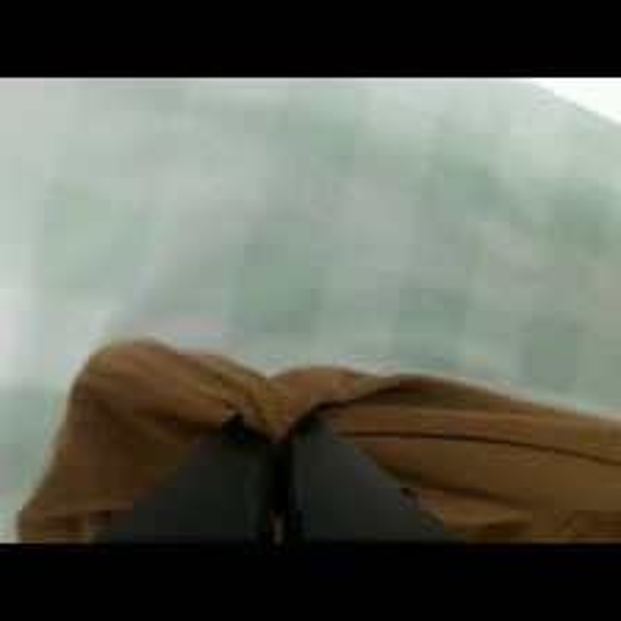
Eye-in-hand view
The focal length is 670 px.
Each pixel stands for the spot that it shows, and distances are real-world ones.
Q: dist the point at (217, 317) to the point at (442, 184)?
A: 12.5 cm
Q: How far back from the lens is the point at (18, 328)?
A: 24.1 cm
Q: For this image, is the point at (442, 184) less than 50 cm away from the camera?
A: Yes
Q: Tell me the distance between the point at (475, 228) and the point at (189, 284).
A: 14.3 cm
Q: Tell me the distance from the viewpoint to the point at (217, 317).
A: 27.1 cm
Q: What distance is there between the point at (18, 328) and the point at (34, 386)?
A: 2.2 cm
